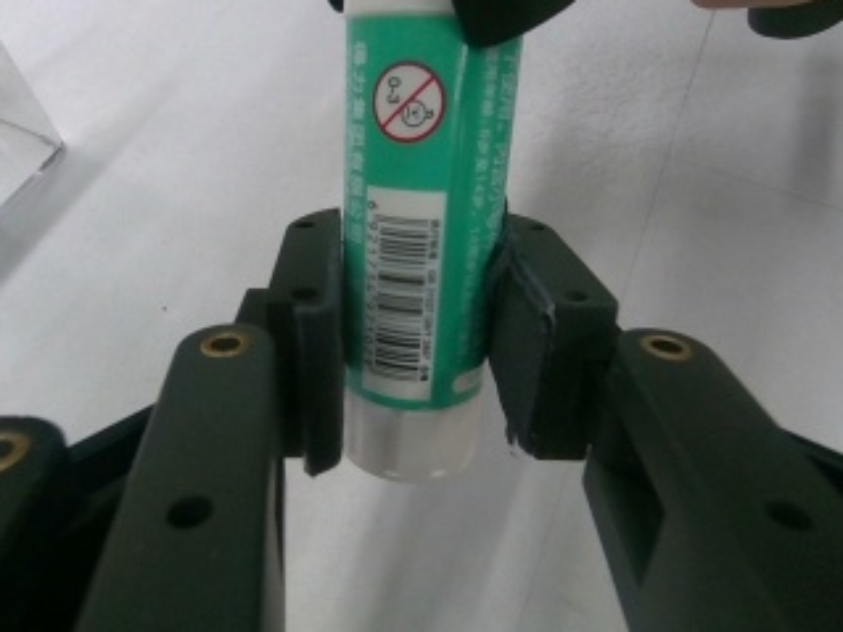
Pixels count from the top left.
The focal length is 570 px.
Prompt: will need to grip the barcode label, how wide is it
Answer in a sentence.
Response: I'd say 1.2 cm.

Prompt: Whats the length of the barcode label
Answer in a sentence.
Response: I'd put the barcode label at 3.4 cm.

